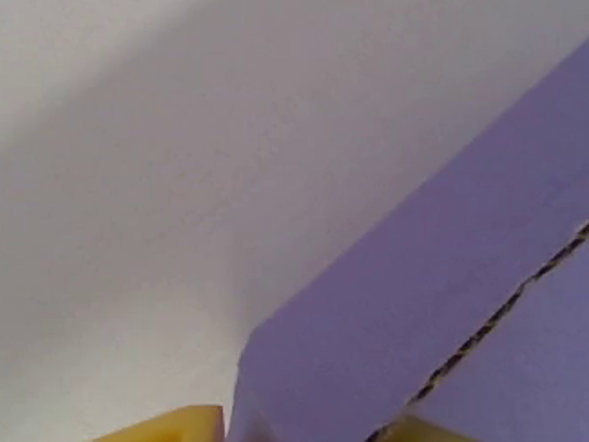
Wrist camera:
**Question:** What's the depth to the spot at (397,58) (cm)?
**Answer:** 22.0 cm from the camera.

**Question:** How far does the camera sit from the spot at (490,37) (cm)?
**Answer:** The camera is 22.3 cm from the spot at (490,37).

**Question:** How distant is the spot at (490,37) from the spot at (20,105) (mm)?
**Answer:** Approximately 147 mm.

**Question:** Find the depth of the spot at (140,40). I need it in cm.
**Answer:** 21.3 cm, roughly.

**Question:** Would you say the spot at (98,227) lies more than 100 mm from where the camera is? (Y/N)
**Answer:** Y

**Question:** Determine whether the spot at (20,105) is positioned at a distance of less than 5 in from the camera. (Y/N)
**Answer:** N

